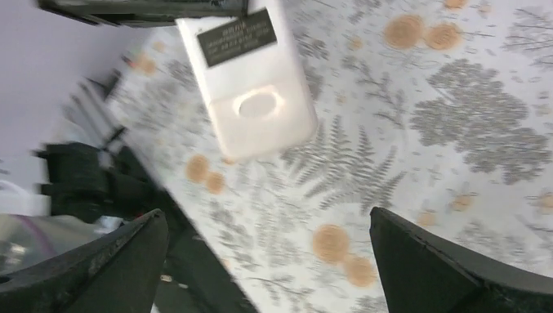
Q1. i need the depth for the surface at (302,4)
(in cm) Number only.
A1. 46

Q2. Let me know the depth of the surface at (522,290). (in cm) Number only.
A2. 6

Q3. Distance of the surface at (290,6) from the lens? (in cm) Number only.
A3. 47

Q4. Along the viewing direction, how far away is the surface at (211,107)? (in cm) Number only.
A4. 18

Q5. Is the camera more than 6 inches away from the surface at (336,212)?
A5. Yep.

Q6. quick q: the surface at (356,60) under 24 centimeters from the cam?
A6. Nope.

